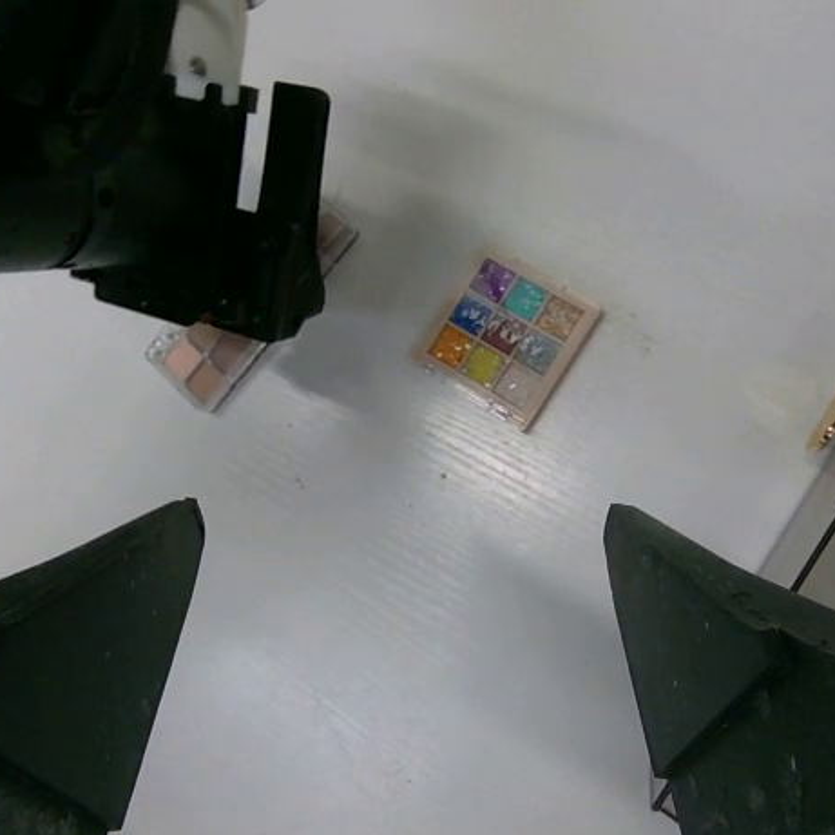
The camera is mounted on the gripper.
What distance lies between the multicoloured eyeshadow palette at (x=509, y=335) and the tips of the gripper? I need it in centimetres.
Roughly 21.1 cm.
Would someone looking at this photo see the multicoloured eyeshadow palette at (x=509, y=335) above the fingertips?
Yes.
